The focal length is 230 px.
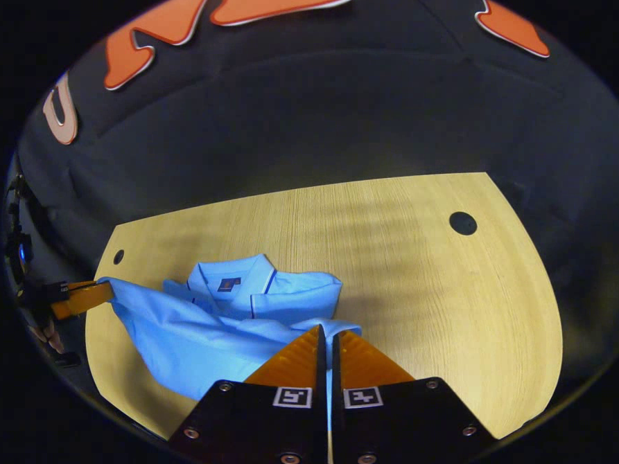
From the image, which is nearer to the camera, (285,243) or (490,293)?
(490,293)

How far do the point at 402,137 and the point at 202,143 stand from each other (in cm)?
31.9

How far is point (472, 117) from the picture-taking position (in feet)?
0.736

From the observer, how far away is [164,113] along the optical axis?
0.239m

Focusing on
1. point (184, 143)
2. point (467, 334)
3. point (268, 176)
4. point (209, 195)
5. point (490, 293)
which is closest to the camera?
point (467, 334)

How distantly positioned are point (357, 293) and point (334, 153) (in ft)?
0.811

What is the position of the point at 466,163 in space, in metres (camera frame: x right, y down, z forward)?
(0.300, -0.153, 0.331)

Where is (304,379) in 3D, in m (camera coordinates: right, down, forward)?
(-0.004, 0.074, 0.078)

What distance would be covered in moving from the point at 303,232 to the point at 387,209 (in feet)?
0.496

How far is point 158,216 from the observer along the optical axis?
1.647ft

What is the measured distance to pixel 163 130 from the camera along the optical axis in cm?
26.9

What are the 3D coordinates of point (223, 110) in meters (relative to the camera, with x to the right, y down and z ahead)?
(-0.124, -0.192, 0.252)

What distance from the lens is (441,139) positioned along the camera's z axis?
0.284 metres

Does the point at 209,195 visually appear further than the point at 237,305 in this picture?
Yes

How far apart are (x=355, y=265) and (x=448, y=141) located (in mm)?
277

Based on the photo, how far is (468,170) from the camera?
1.153ft

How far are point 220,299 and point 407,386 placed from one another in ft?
1.024

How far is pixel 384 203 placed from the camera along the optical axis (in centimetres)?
37.4

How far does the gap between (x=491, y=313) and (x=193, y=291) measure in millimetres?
457

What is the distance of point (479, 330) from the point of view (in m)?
0.201

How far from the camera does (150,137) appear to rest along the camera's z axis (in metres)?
0.276

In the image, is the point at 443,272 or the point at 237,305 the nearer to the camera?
the point at 443,272

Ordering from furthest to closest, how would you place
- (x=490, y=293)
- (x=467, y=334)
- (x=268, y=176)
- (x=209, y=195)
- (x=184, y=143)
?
(x=209, y=195) → (x=268, y=176) → (x=184, y=143) → (x=490, y=293) → (x=467, y=334)
